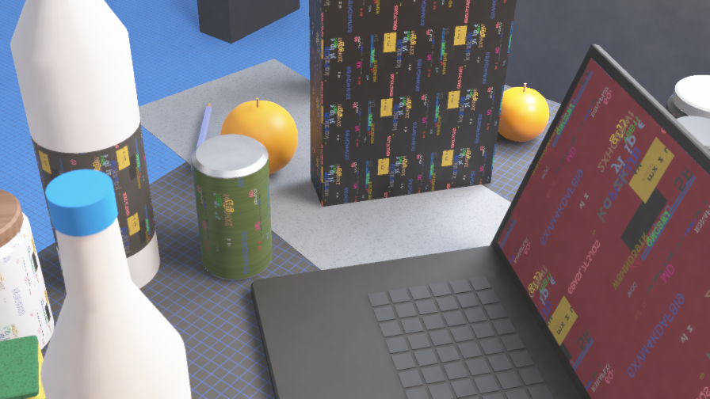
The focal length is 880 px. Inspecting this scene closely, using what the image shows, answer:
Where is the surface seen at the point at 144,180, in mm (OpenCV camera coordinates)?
(-181, -17, 753)

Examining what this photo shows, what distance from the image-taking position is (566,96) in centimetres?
75.4

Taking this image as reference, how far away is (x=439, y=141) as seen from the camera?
0.888m

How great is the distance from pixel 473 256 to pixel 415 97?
0.536ft

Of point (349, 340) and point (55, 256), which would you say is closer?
point (349, 340)

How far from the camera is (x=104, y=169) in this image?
70.8 centimetres

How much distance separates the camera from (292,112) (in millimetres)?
1050

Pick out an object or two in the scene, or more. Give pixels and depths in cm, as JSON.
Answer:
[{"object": "can", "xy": [233, 206], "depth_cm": 75.1}]

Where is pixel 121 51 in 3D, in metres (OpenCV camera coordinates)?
(-0.179, -0.114, 0.674)

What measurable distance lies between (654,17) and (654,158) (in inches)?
23.06

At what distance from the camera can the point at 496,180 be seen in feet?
3.102

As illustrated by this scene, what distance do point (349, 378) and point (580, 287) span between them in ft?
0.650

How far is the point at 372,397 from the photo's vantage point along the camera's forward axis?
0.682m

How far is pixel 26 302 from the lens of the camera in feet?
2.262

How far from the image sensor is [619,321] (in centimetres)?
65.6

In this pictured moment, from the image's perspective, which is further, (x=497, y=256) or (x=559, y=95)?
(x=559, y=95)

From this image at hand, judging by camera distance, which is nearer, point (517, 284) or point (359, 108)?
point (517, 284)

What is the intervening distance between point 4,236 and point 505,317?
0.411 meters
